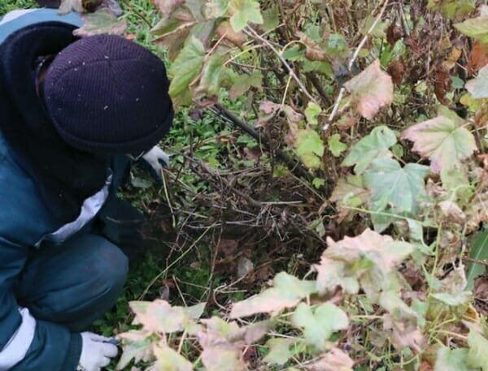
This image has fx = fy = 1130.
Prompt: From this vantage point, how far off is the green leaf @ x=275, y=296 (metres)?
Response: 1.342

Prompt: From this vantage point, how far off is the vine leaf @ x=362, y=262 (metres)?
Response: 1.349

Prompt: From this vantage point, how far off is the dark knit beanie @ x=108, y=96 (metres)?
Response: 1.701

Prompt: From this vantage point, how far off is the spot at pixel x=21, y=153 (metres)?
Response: 1.834

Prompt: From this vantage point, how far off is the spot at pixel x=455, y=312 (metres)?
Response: 1.508

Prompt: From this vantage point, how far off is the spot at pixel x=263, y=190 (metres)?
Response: 2.177

